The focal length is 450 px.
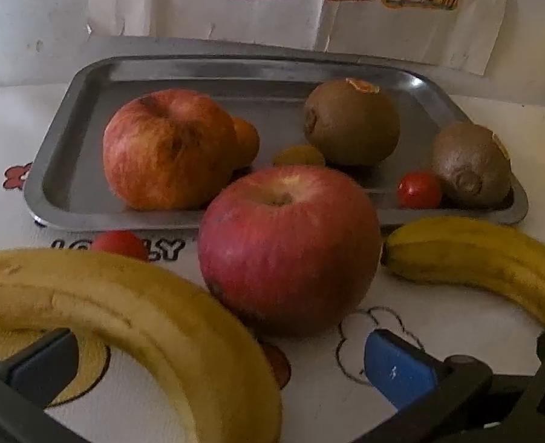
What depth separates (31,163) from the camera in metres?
0.25

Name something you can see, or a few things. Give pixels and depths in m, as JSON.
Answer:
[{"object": "banana", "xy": [121, 319], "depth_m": 0.142}]

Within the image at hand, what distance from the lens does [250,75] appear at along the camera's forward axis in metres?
0.36

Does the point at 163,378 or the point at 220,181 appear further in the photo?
the point at 220,181

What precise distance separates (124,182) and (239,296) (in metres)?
0.09

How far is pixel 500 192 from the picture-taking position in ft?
0.81

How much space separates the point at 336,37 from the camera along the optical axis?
13.94 inches

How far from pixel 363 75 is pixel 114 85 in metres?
0.21

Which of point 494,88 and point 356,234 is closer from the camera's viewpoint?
point 356,234

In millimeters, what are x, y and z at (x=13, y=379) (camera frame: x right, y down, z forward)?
(-60, 37, 87)

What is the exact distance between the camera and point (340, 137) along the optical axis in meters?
0.26

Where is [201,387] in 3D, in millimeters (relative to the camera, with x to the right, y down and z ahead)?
(-21, 51, 130)

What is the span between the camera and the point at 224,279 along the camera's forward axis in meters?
0.15

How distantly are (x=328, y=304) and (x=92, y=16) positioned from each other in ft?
0.95

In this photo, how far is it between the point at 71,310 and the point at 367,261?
0.352ft

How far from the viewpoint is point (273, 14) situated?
334mm

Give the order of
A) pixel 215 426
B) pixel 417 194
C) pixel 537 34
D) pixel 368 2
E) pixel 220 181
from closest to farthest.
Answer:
1. pixel 215 426
2. pixel 220 181
3. pixel 417 194
4. pixel 368 2
5. pixel 537 34

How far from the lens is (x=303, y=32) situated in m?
0.35
